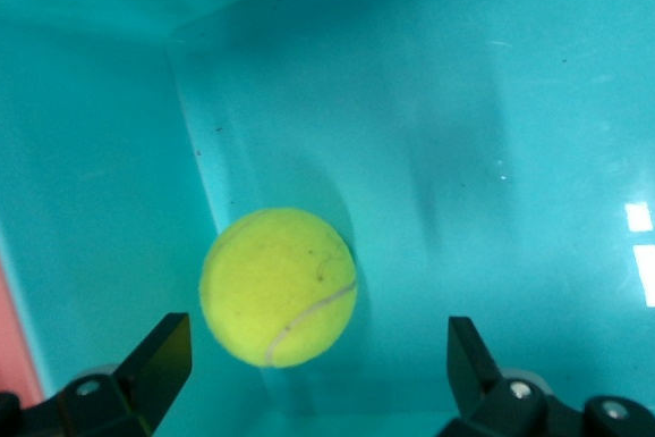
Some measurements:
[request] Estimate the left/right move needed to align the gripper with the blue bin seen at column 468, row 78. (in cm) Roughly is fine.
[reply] From here, 6 cm right.
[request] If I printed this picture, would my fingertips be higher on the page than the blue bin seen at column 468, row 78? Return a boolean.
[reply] False.
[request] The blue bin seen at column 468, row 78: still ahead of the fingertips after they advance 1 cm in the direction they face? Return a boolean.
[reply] true
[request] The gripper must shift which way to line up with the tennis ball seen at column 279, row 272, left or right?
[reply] I'd say left.
